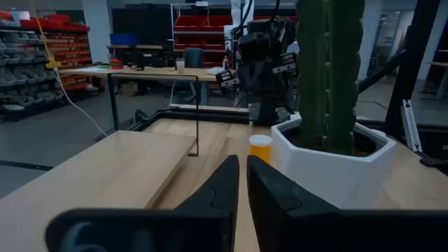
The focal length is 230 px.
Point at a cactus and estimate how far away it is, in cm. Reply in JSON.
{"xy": [330, 17], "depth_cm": 22.3}
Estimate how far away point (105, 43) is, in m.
4.533
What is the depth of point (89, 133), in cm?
295.6
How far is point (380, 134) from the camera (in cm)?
28.1
